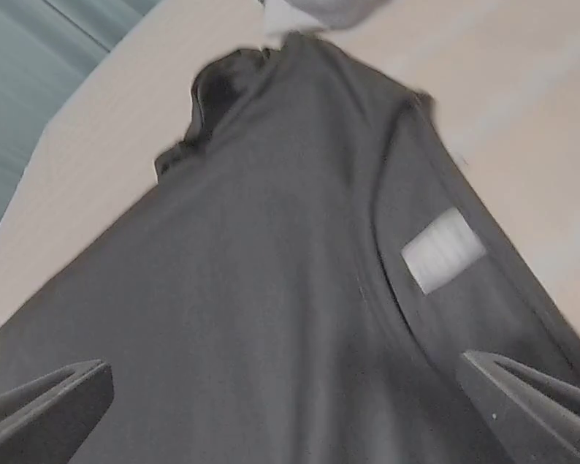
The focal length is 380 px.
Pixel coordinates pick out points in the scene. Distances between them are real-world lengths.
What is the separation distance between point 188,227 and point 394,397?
190 mm

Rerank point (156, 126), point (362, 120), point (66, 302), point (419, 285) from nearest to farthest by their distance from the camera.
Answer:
point (419, 285) < point (362, 120) < point (66, 302) < point (156, 126)

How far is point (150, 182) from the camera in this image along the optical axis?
1.205 ft

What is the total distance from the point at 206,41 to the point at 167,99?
10.5cm

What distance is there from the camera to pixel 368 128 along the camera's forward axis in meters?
0.202

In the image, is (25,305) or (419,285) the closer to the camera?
(419,285)

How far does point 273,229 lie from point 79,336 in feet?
0.756

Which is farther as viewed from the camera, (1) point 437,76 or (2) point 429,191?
(1) point 437,76

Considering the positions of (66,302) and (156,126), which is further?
(156,126)

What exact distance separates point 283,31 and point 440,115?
0.189 meters

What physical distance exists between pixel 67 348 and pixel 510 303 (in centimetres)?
35.9

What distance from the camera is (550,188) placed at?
0.449ft

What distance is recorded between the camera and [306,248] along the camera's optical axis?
0.198 meters

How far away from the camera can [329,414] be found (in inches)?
6.07

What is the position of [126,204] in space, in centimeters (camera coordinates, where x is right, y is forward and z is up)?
(-17.3, 37.9, 2.6)

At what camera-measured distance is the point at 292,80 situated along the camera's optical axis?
26.5cm

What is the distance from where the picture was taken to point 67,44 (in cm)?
129.5

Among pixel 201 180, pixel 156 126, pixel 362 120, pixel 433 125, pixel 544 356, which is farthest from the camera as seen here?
pixel 156 126

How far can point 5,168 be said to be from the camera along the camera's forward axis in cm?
174.2

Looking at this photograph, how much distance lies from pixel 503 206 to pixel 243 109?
21.0 cm

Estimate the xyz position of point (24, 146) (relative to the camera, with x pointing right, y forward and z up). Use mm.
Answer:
(-1374, 1654, 405)

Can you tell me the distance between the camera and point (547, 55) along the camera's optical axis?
6.16 inches

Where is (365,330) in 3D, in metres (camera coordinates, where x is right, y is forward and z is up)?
(0.033, 0.163, -0.043)
